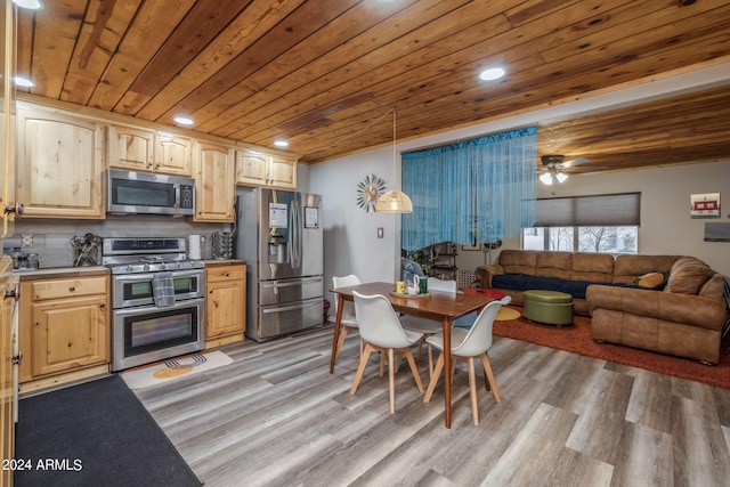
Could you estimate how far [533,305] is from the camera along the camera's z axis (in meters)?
4.84

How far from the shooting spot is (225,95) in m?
2.81

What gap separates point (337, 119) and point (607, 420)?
334 cm

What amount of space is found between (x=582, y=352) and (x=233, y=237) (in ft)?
14.0

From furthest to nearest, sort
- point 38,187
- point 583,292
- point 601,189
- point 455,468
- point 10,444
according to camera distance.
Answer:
point 601,189 → point 583,292 → point 38,187 → point 455,468 → point 10,444

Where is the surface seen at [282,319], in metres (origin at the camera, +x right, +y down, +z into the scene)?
(-1.00, 0.92, 4.06)

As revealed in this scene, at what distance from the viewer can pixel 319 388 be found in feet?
9.01

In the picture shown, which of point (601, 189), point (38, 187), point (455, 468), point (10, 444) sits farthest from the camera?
point (601, 189)

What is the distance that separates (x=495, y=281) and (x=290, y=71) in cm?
525

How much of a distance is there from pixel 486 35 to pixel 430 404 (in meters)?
2.49

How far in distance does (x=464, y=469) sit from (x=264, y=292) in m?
2.79

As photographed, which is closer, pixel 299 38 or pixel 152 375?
pixel 299 38

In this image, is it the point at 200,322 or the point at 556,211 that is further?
the point at 556,211

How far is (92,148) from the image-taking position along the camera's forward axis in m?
3.14

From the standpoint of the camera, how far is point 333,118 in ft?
11.1

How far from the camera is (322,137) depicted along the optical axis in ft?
13.3

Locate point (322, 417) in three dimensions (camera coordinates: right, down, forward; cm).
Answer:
(-29, 120, 231)

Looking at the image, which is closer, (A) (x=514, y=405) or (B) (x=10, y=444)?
(B) (x=10, y=444)

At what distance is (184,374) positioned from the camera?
3018mm

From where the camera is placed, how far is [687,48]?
2104 millimetres

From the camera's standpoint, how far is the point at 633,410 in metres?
2.45

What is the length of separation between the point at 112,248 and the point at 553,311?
17.7 ft

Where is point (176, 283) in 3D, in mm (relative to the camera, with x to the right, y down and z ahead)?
(-1884, 398, 3357)
